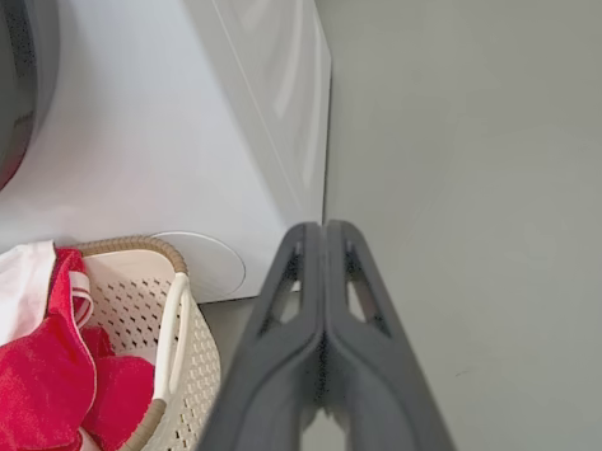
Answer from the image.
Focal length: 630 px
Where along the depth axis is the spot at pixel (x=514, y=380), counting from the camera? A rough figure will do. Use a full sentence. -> Measured from the camera, the spot at pixel (x=514, y=380) is 0.53m away.
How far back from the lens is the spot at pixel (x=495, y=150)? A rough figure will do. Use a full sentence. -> The spot at pixel (x=495, y=150) appears at a camera distance of 0.70m.
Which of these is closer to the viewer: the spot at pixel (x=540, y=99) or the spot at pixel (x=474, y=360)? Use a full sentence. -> Depth-wise, of the spot at pixel (x=540, y=99) and the spot at pixel (x=474, y=360), the nearer is the spot at pixel (x=474, y=360).
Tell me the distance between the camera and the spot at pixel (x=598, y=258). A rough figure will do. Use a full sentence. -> The range from the camera to the spot at pixel (x=598, y=258) is 0.57m.
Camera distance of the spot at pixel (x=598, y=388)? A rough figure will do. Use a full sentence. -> Looking through the camera, the spot at pixel (x=598, y=388) is about 0.50m away.
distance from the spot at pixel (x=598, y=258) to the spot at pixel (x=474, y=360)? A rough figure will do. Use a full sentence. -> The vector from the spot at pixel (x=598, y=258) to the spot at pixel (x=474, y=360) has a length of 0.15m.
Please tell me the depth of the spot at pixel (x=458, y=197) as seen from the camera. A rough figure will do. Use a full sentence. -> Measured from the camera, the spot at pixel (x=458, y=197) is 0.68m away.
